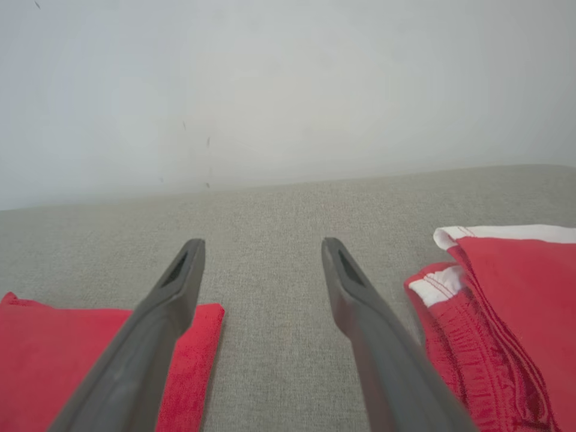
Distance between point (234,105) and point (213,48) please
(Unit: mm) -> About 85 mm, straight-line.
Estimate how far from the lens point (254,389) is. (Unit: mm) -> Depth: 193 mm.
Taking 200 mm as the threshold, is point (234,105) beyond it from the camera? True or false? -> True
Where along the depth axis is point (213,48), counting from the camera? (Unit: mm) -> I'd estimate 407 mm.
I'd like the distance from the camera to point (340,377). (Unit: mm) -> 194 mm.
Seen from the camera, which is farther off, point (348,265) or point (197,115)? -> Point (197,115) is more distant.
